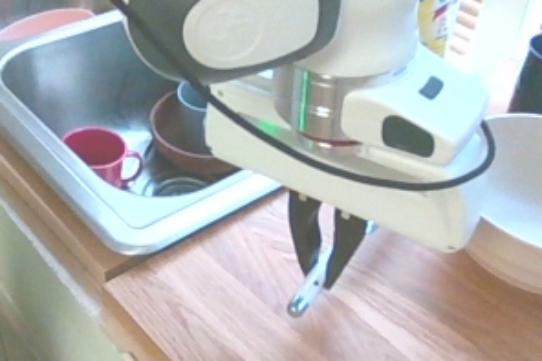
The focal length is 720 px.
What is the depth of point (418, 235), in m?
0.466
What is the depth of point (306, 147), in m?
0.490
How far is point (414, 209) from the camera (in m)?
0.456
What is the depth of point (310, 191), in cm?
50.8
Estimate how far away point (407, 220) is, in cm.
46.5
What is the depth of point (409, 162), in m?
0.427
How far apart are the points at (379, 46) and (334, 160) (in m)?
0.102
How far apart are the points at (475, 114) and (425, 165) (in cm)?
4.1
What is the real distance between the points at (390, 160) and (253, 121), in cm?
10.9
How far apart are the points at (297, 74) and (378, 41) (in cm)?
5.0
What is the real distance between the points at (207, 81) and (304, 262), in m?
0.241
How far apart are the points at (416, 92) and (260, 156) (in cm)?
13.3
